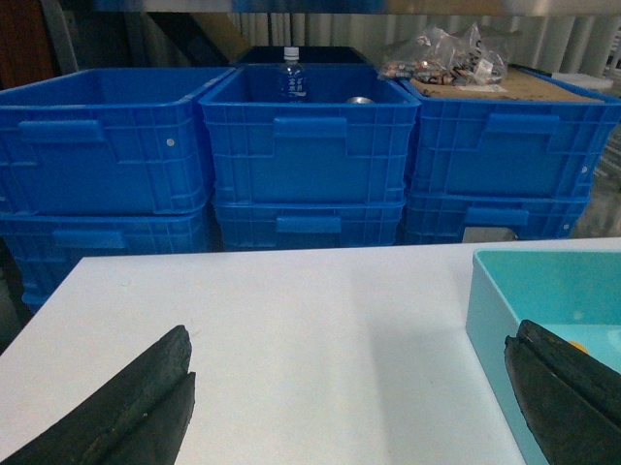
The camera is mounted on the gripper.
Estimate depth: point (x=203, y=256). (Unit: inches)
roughly 23.0in
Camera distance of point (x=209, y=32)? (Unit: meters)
roughly 1.250m
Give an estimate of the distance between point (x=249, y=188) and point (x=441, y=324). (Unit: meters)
roughly 0.341m
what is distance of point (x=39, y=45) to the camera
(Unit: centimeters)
roughly 80.0cm
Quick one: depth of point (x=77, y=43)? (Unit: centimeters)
roughly 90.2cm
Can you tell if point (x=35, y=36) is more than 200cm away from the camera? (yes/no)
no
